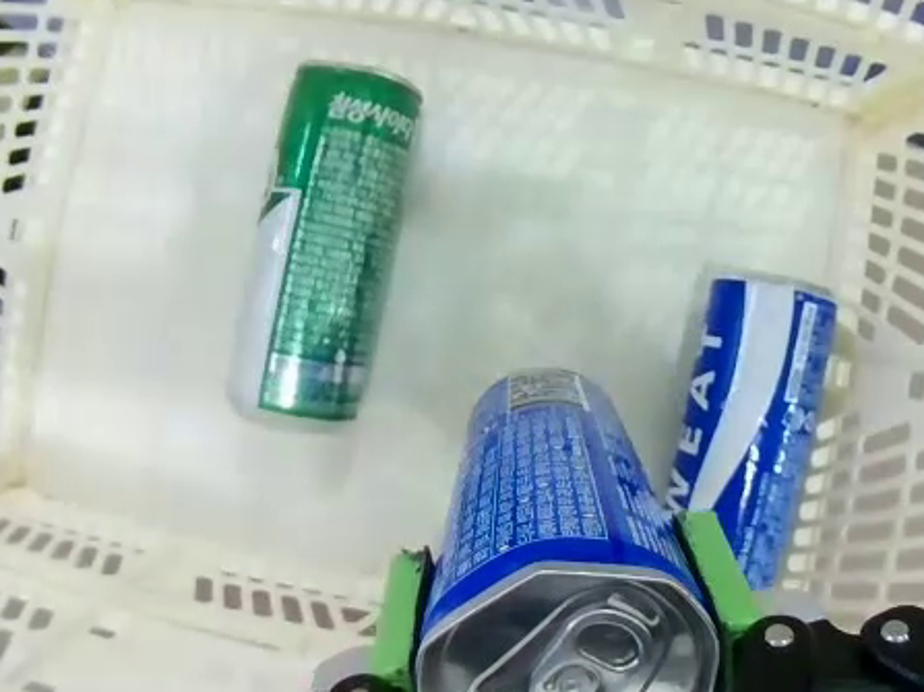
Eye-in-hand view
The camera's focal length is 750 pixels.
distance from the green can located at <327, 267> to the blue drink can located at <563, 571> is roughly 18.2 cm
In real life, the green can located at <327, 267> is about 12.6 cm long.
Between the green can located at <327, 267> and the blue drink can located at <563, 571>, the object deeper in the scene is the green can.
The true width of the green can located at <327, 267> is 5.2 cm.
